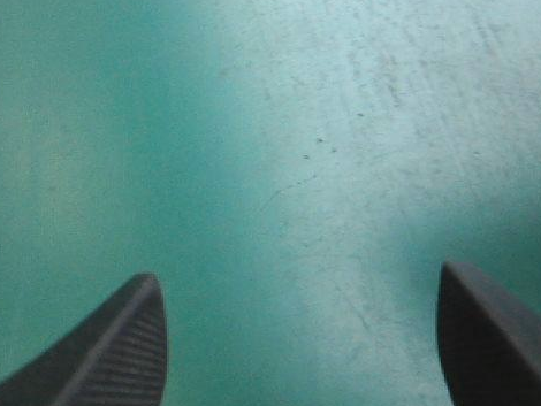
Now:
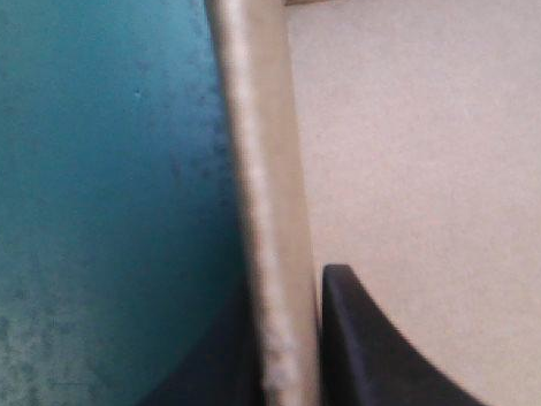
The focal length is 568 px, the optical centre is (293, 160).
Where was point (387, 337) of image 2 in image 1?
on the gripper
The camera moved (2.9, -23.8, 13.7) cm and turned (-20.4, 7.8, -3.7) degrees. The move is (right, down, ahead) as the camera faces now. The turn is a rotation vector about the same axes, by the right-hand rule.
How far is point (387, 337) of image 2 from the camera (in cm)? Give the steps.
Match in image 1: it moves with the camera, so can't triangulate
Depth by eye ≈ 8.7 cm
